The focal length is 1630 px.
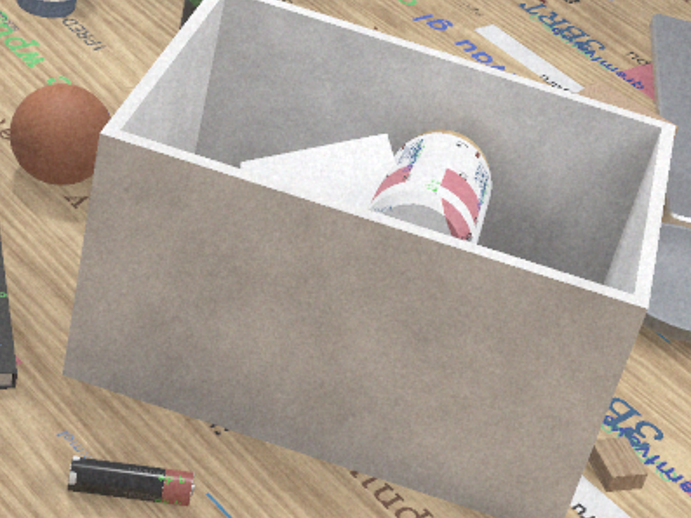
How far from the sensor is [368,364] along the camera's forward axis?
2.954ft

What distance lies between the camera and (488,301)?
858 millimetres

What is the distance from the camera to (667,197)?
123.5 centimetres

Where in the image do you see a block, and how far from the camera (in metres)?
[617,464], 0.976 metres

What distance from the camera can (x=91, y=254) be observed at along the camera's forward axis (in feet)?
2.970

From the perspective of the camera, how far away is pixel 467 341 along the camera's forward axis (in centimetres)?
87.5

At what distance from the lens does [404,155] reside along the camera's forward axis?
0.972 metres

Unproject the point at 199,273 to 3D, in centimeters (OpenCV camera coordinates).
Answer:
(-7.9, 0.8, 89.4)

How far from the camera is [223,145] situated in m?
1.077

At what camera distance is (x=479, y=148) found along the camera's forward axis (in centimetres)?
101.8

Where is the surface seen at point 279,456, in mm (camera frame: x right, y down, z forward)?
(-37, 112, 942)
